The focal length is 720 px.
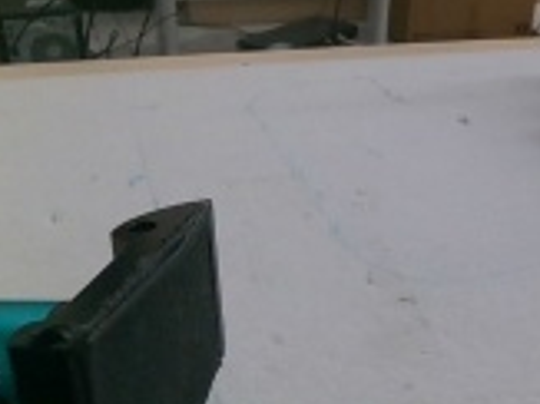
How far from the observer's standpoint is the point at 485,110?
1.117 ft

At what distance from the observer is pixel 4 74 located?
388 mm

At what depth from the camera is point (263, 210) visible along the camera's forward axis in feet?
0.85

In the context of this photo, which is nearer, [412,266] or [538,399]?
[538,399]

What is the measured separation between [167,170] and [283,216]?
55 millimetres

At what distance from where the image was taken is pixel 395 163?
11.46 inches

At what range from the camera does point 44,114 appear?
33.4cm

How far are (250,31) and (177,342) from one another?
2444mm

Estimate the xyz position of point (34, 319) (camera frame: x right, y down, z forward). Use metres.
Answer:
(-0.023, 0.012, 0.077)

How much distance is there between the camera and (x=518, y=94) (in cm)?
35.9

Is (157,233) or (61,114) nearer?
(157,233)

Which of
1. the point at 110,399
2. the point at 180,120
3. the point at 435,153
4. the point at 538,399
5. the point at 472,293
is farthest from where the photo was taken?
the point at 180,120

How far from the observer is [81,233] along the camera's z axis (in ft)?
0.81

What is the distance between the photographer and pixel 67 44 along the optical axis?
1.61m

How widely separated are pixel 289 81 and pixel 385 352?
20.5 centimetres

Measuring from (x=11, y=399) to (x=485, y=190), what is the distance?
0.23 m

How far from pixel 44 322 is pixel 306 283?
6.16 inches

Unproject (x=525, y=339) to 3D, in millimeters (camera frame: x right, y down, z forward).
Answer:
(72, 39, 195)

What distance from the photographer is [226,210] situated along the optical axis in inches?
10.22

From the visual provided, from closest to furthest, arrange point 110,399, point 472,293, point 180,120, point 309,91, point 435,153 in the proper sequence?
point 110,399 < point 472,293 < point 435,153 < point 180,120 < point 309,91

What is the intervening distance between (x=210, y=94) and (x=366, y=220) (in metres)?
0.13

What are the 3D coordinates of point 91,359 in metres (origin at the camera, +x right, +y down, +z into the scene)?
(-0.015, 0.013, 0.065)

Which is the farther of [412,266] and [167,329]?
[412,266]
